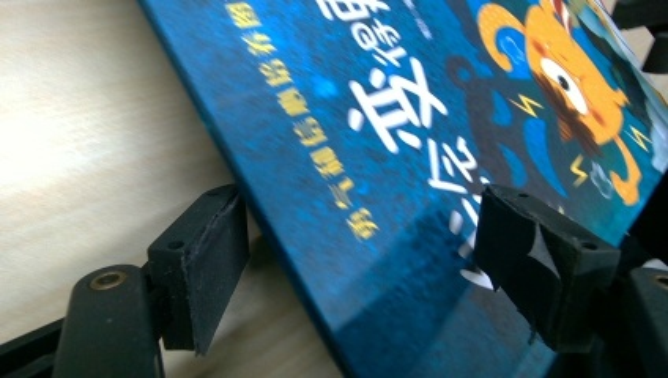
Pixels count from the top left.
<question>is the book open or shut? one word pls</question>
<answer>Shut</answer>
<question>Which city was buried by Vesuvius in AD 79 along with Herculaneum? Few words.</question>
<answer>Pompeii</answer>
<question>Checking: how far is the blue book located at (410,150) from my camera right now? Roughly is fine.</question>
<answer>approximately 10cm</answer>
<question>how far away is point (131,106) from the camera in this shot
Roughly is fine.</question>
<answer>approximately 11cm</answer>
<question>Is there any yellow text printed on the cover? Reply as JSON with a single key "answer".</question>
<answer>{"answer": "yes"}</answer>
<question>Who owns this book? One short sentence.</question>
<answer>I can't tell who owns it from the photo.</answer>
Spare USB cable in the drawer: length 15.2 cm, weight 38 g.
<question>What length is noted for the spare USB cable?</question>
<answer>15.2 cm</answer>
